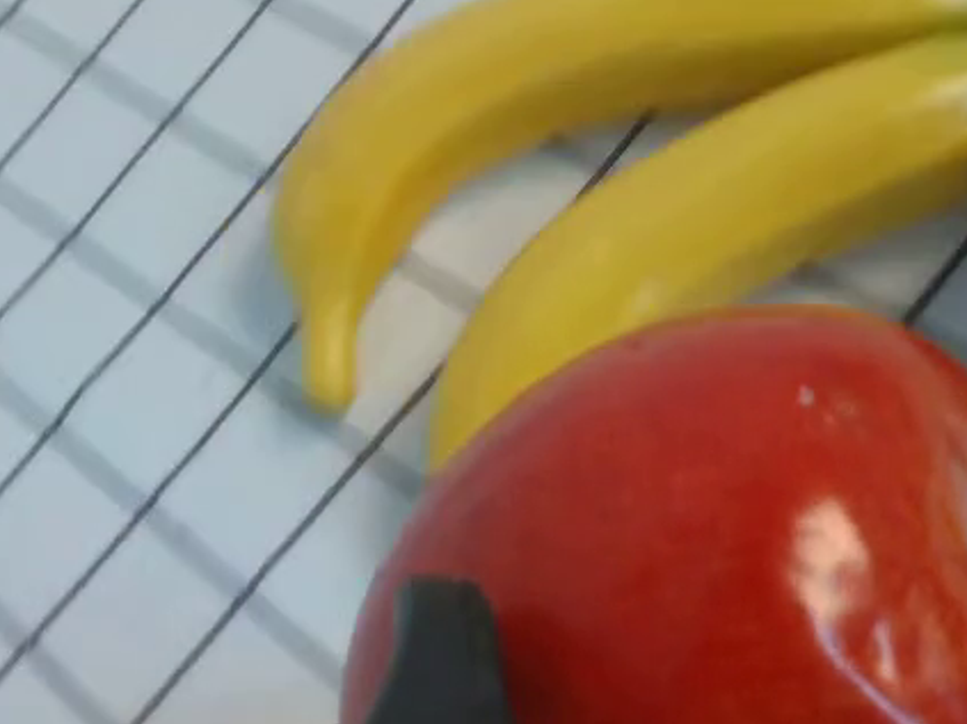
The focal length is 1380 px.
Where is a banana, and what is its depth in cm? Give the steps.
Location: (874, 142)
Edge pixels: (692, 133), (768, 282)
Size in pixels = √((768 - 692)² + (282 - 133)²) = 167 px
Real size ≈ 3.5 cm
Depth = focal length · real size / size in pixels = 1380 · 3.5 / 167 = 28.9 cm
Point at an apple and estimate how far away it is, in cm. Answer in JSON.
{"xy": [696, 686], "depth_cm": 8.8}
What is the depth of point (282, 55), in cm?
38.5
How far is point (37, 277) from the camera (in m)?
0.395
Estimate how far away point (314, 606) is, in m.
0.323
